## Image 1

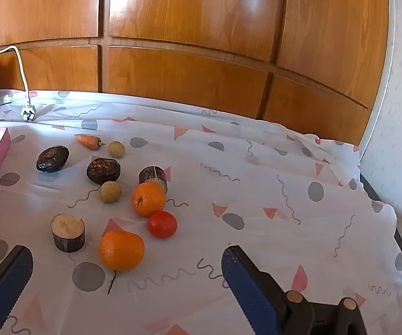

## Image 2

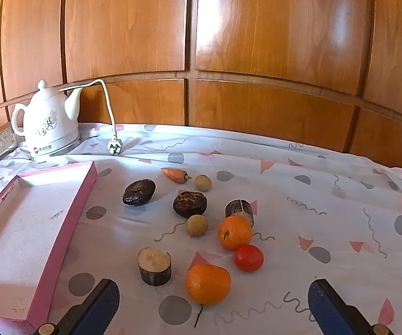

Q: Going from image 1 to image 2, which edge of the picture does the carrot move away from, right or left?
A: left
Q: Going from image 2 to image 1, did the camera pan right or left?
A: right
